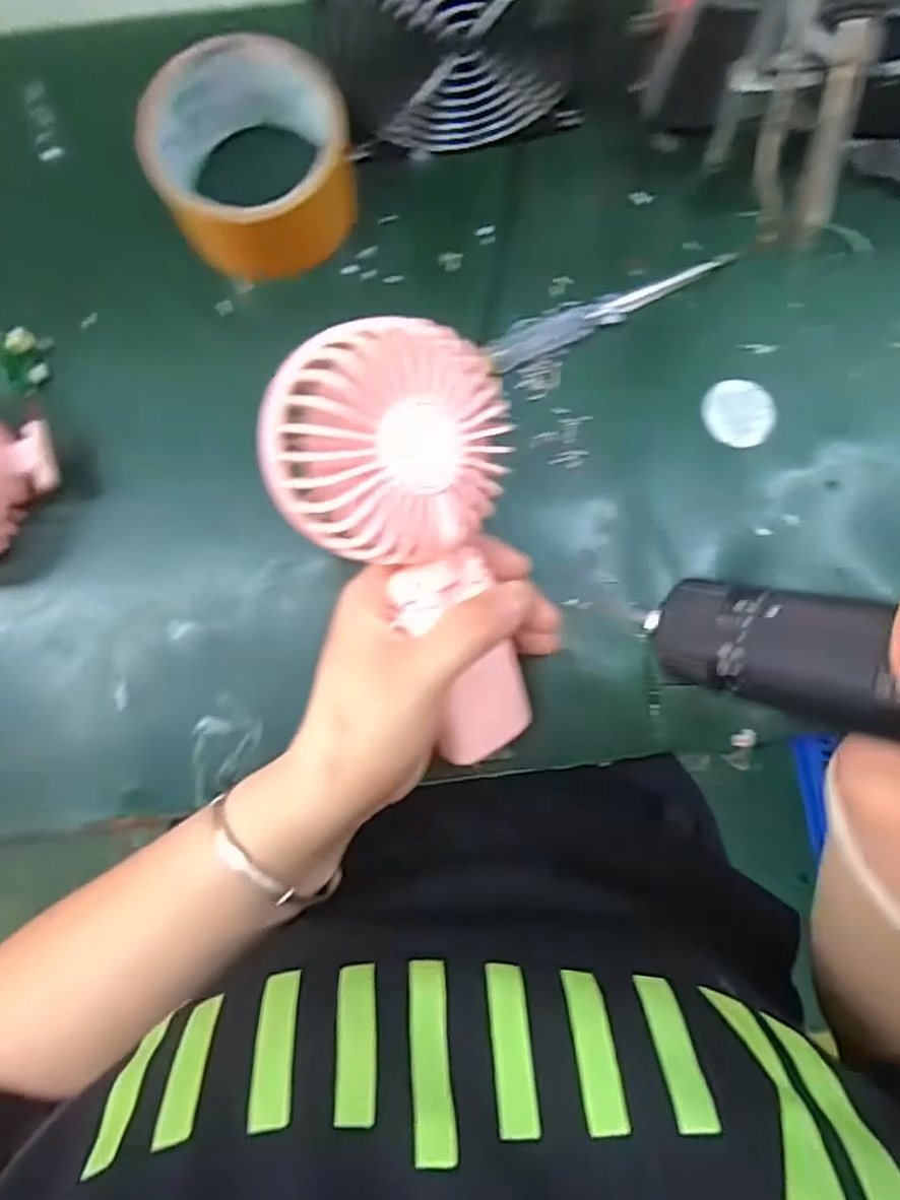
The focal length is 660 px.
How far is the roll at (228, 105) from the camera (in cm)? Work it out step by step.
Edge pixels: (246, 33), (246, 281)
Physical size: about 12.0 cm
Apparent size = 281 - 33 = 248 px
Depth = focal length * physical size / apparent size = 660 * 12.0 / 248 = 31.9 cm
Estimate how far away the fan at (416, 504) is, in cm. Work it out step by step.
Edge pixels: (419, 318), (452, 765)
Physical size: about 17.9 cm
Apparent size = sqrt((452 - 419)^2 + (765 - 318)^2) = 448 px
Depth = focal length * physical size / apparent size = 660 * 17.9 / 448 = 26.4 cm
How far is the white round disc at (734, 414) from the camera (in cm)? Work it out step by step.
Edge pixels: (700, 414), (776, 414)
Physical size: about 3.8 cm
Apparent size = 776 - 700 = 76 px
Depth = focal length * physical size / apparent size = 660 * 3.8 / 76 = 33.0 cm
